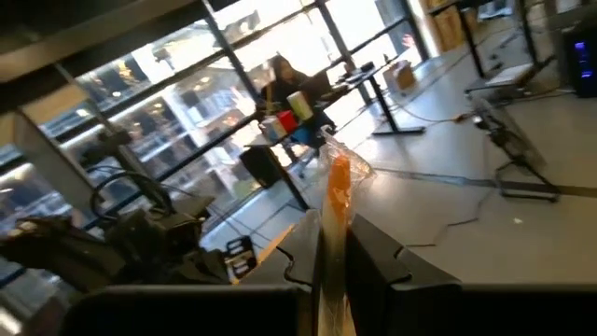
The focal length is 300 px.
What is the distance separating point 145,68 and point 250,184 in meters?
1.774

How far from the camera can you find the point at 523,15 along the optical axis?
2.565 meters

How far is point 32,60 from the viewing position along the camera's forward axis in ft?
8.381

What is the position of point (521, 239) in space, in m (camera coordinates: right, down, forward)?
(1.055, 0.346, 1.447)

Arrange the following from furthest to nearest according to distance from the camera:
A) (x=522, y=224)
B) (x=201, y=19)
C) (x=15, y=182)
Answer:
1. (x=201, y=19)
2. (x=15, y=182)
3. (x=522, y=224)

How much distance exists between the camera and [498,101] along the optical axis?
277.0 centimetres

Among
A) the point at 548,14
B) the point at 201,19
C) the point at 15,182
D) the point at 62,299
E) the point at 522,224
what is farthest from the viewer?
the point at 201,19

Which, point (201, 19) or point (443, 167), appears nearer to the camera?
point (443, 167)

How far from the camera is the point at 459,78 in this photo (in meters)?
3.804

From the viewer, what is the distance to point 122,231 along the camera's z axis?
0.400 metres

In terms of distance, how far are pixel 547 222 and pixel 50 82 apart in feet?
12.698

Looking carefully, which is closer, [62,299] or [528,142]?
[62,299]

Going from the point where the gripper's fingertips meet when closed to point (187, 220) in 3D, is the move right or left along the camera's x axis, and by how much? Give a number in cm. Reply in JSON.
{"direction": "left", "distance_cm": 16.6}

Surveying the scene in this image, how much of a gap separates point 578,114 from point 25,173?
4.458 metres

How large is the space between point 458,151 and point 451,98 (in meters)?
1.275

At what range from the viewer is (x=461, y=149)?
7.882ft

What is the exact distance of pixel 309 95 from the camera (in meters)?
2.672

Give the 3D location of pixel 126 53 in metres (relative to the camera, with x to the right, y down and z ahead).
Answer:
(-1.833, -1.176, 3.072)

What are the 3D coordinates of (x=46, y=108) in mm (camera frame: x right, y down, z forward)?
(-2354, -539, 2714)

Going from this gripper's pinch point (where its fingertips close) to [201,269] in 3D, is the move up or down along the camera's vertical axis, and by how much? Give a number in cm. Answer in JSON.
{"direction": "down", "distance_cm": 11.1}

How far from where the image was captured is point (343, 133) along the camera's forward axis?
389.3 centimetres

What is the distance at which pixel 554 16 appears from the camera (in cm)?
219.2

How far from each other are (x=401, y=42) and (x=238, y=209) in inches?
144.86

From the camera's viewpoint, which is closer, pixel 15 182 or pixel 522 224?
pixel 522 224

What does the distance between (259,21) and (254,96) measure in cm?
93.4

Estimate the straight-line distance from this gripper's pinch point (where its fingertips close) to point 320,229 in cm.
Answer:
2.3

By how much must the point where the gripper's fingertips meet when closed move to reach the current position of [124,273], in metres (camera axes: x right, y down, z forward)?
(-0.268, 0.132, 0.318)
